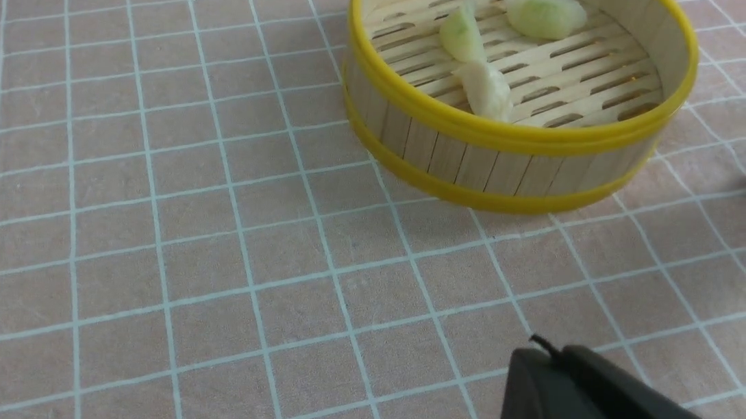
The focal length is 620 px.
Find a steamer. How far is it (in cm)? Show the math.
Position in the image: (520, 170)
Endpoints: (344, 99), (686, 99)
Apparent size = 686 - 344 = 342 px
Real size ≈ 20.4 cm
Distance from the camera = focal length · real size / apparent size = 620 · 20.4 / 342 = 37.0 cm
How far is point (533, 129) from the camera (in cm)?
34.0
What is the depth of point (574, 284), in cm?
36.1
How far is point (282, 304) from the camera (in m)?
0.347
